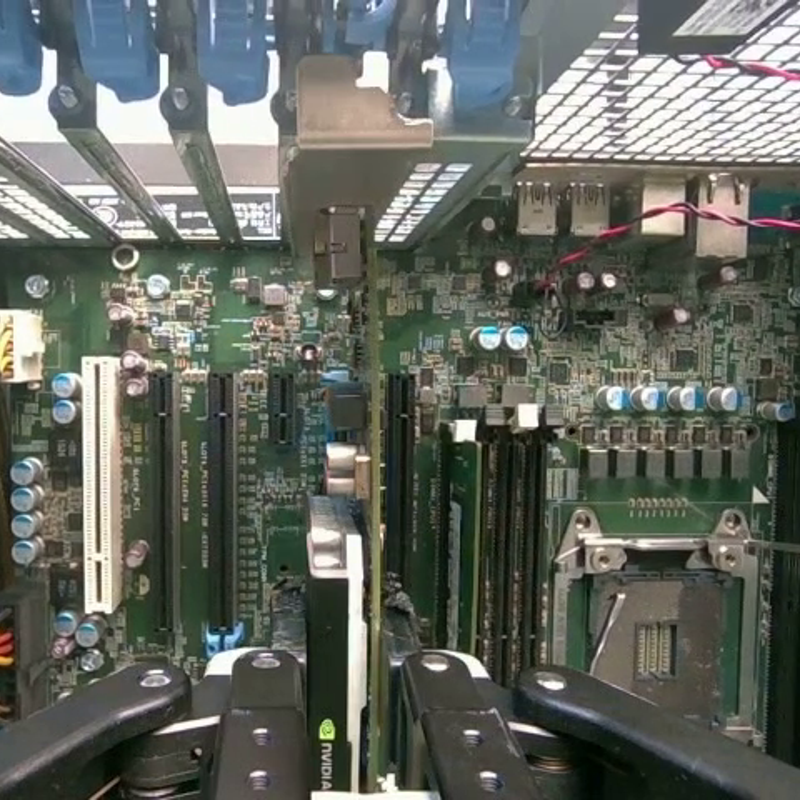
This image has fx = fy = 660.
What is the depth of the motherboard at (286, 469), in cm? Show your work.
Real size ≈ 27.2 cm
Endpoints: (19, 458), (773, 489)
Size in pixels = √((773 - 19)² + (489 - 458)²) = 755 px
Distance from the camera = focal length · real size / size in pixels = 660 · 27.2 / 755 = 23.8 cm
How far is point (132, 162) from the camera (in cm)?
23.0
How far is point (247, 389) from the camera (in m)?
0.231
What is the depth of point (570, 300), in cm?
23.1
